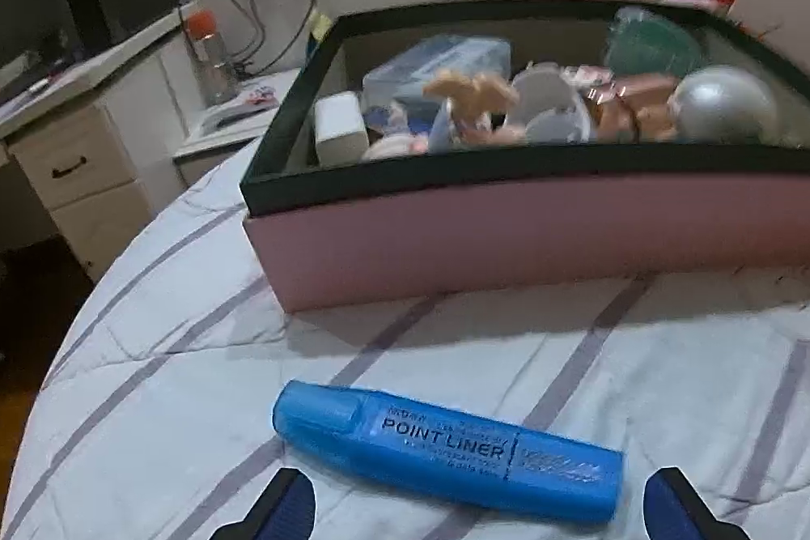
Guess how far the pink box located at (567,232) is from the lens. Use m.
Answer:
The distance from the camera to the pink box located at (567,232) is 0.172 m.
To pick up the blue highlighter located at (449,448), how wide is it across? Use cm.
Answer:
The blue highlighter located at (449,448) is approximately 2.5 cm in width.
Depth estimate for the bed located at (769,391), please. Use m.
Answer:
Measured from the camera, the bed located at (769,391) is 0.147 m away.
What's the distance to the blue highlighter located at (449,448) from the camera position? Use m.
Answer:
Along the camera's viewing axis, the blue highlighter located at (449,448) is 0.129 m out.
